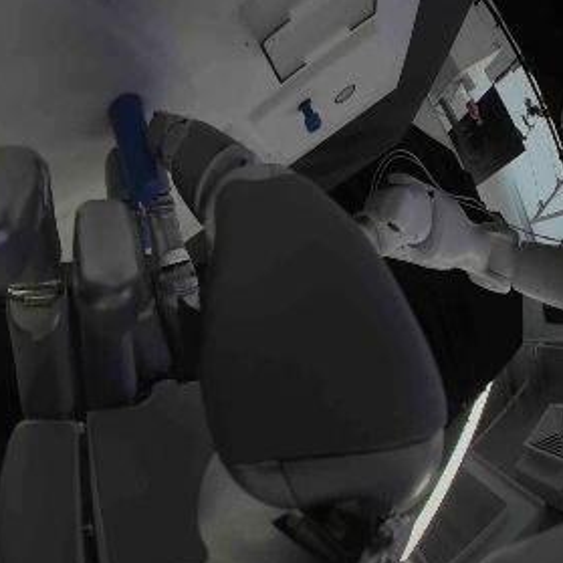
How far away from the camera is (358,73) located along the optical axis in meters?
0.19

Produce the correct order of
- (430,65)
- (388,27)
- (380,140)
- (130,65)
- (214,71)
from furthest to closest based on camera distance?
(380,140) > (430,65) > (388,27) > (214,71) > (130,65)

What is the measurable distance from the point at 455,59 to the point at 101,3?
62.40 inches

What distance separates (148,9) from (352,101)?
0.22 m

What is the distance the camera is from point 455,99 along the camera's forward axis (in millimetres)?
1223

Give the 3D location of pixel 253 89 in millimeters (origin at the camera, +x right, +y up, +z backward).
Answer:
(-15, 93, -147)

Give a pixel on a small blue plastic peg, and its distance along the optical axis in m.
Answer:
(128,124), 0.090 m

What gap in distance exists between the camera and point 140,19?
0.221ft

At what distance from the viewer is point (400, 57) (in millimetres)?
214

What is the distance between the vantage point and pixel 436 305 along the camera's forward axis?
1278 millimetres

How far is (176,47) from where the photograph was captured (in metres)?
0.09

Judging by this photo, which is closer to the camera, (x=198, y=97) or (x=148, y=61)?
(x=148, y=61)

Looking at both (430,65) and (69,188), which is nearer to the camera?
(69,188)

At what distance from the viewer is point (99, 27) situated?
0.06 meters

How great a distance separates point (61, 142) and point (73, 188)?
4.1 cm

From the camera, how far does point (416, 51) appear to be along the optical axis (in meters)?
0.22

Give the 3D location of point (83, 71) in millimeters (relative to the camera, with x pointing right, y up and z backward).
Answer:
(-73, 62, -70)

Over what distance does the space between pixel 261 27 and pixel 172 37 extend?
40 mm
